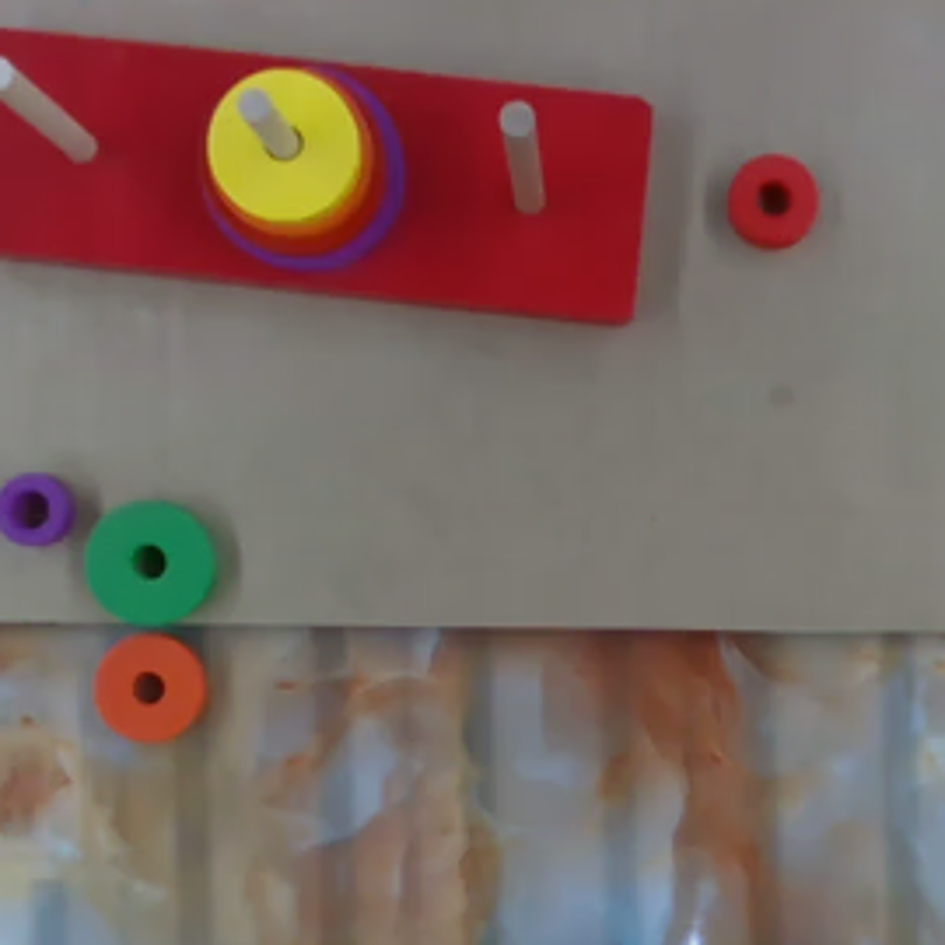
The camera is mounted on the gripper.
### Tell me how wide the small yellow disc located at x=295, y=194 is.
Approximately 3.8 cm.

